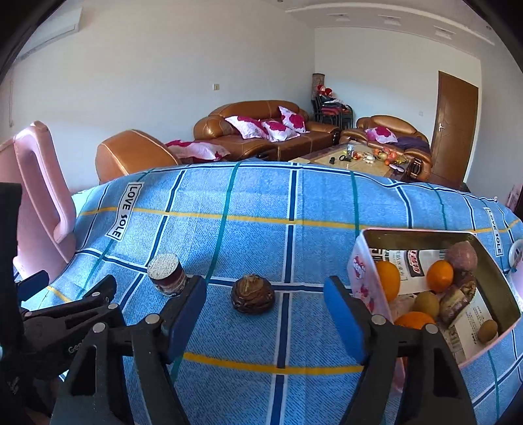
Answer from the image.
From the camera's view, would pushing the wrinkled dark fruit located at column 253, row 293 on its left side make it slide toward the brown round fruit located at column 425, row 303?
yes
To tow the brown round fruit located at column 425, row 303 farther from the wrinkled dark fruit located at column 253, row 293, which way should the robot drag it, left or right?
right
